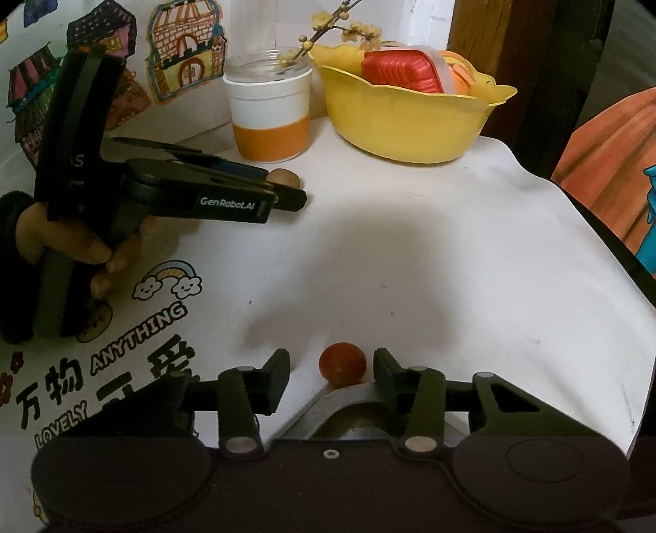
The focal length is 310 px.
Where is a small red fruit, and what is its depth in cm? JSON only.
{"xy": [342, 363], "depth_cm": 15.8}
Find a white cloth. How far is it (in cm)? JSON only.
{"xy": [431, 254], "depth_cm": 22.9}
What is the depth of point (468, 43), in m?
0.28
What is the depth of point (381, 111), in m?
0.23
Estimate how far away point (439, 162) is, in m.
0.28
